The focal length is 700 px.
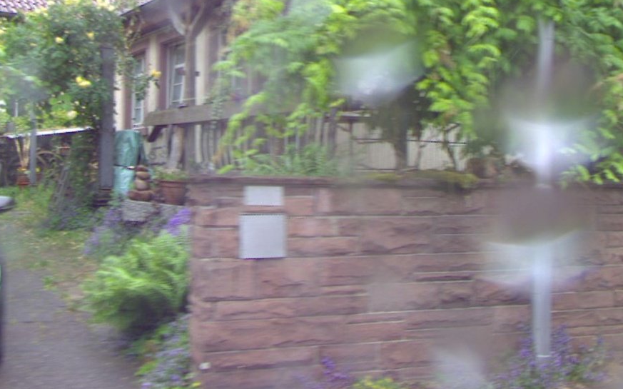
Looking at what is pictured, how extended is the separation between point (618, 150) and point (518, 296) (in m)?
1.28

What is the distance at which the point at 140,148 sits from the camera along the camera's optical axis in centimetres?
1163

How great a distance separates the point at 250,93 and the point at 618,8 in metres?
3.54

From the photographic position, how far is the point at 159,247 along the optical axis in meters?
5.18

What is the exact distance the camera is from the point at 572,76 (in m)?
5.29

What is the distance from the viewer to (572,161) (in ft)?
15.6

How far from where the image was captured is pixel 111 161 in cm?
1148

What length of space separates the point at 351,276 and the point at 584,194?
1950 millimetres

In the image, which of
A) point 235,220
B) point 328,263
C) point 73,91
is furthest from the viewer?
point 73,91

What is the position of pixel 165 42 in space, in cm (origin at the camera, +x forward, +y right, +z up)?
(1289, -276, 273)

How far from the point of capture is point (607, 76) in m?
4.78

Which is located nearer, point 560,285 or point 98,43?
point 560,285

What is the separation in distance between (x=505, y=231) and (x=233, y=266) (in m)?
1.96

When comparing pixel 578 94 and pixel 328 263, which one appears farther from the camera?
pixel 578 94

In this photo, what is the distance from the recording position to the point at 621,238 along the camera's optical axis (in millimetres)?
5531

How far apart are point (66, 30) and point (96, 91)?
1004 mm

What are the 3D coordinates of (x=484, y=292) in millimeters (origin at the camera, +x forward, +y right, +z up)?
(4989, 1156, -638)

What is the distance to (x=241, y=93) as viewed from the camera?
24.6 feet

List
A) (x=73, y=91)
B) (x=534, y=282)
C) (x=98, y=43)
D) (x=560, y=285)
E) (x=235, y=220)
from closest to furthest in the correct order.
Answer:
(x=235, y=220) < (x=534, y=282) < (x=560, y=285) < (x=73, y=91) < (x=98, y=43)

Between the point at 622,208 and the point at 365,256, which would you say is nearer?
the point at 365,256

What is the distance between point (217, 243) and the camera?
4.20m

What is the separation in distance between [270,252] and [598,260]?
2520 millimetres

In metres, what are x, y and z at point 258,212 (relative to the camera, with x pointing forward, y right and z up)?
(4.25, -0.33, -0.10)
